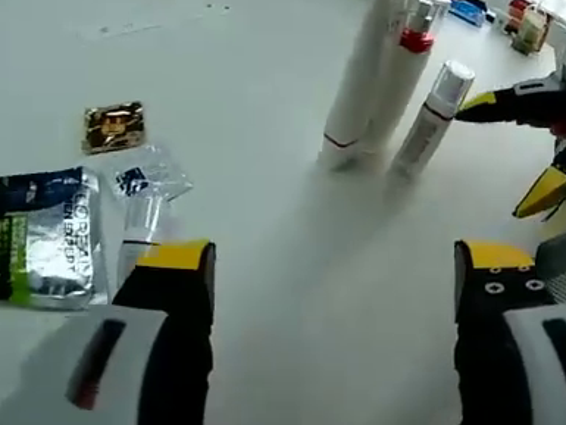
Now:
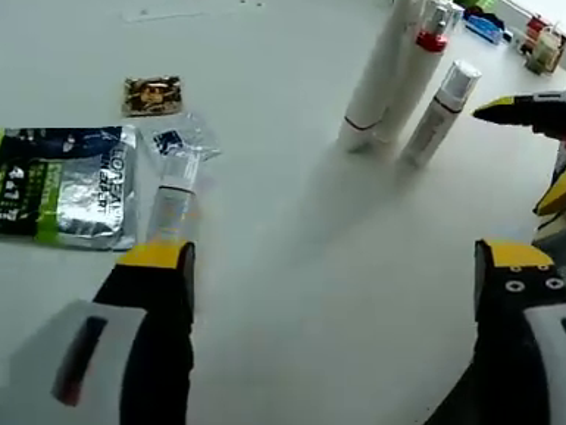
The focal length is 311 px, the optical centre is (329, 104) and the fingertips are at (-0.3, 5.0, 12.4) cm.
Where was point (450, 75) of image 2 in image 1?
[441, 78]
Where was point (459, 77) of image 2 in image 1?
[451, 79]
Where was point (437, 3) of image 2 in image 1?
out of view
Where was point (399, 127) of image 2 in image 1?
[386, 136]
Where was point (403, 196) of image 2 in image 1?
[397, 214]
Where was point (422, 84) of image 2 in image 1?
[409, 88]
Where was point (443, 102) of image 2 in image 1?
[434, 108]
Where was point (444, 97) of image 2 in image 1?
[436, 103]
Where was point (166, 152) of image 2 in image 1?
[131, 192]
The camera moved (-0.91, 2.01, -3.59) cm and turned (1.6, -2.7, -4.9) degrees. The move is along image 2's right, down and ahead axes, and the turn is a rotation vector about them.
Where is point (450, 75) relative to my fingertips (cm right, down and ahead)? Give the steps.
Same point in image 1: (441, 78)
Lens distortion: small
Corrected for the turn = (441, 78) rotated by (-1.6, 2.7, 4.9) degrees = (459, 97)
Disparity in y = 97 - 75 = 22 px
Pixels from centre = 97 - 104 = -7 px
Depth = (focal length * move down - pixels from centre * move ahead) / disparity = (311 * 2.01 - (-7) * (-3.59)) / 22 = (625.11 - 25.13) / 22 = 599.98 / 22 = 27.3 cm
Right of the camera ~ 11.3 cm
Down from the camera ~ -2.6 cm
Offset = (right, down, depth) - fingertips = (11.3, -2.6, 27.3) - (-0.3, 5.0, 12.4) = (11.6, -7.6, 14.9) cm
Between the fingers? no
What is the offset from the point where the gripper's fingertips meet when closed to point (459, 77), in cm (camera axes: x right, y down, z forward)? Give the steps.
Same point in image 1: (451, 79)
Lens distortion: small
Corrected for the turn = (451, 79) rotated by (-1.6, 2.7, 4.9) degrees = (469, 99)
Disparity in y = 99 - 77 = 22 px
Pixels from centre = 99 - 104 = -5 px
Depth = (focal length * move down - pixels from centre * move ahead) / disparity = (311 * 2.01 - (-5) * (-3.59)) / 22 = (625.11 - 17.95) / 22 = 607.16 / 22 = 27.6 cm
Right of the camera ~ 12.3 cm
Down from the camera ~ -2.6 cm
Offset = (right, down, depth) - fingertips = (12.3, -2.6, 27.6) - (-0.3, 5.0, 12.4) = (12.6, -7.6, 15.2) cm
Between the fingers? no
